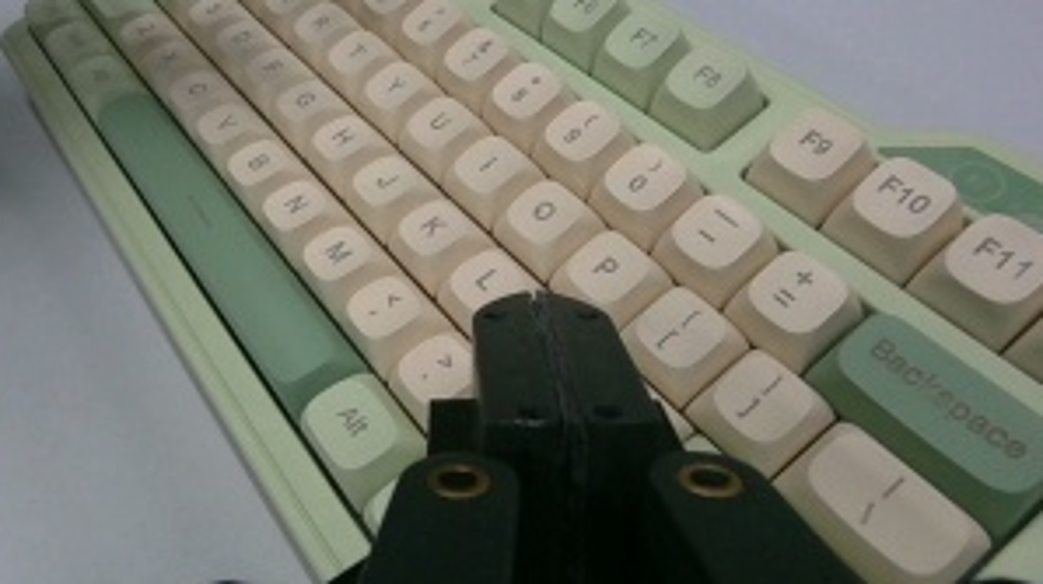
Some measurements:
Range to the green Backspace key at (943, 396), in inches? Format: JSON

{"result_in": 4.7}

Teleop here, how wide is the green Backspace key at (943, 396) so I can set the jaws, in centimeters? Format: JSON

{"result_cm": 1.8}

